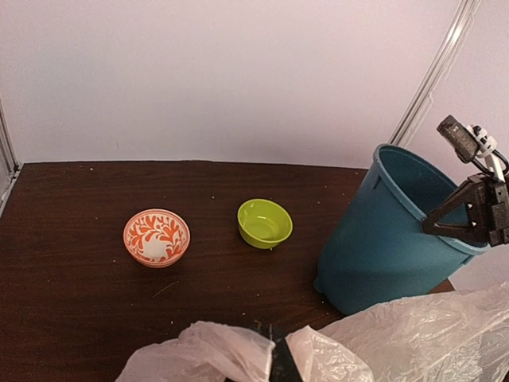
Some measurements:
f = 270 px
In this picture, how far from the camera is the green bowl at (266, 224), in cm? 57.7 cm
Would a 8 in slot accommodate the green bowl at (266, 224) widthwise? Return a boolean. True
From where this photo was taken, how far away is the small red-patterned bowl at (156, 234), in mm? 469 mm
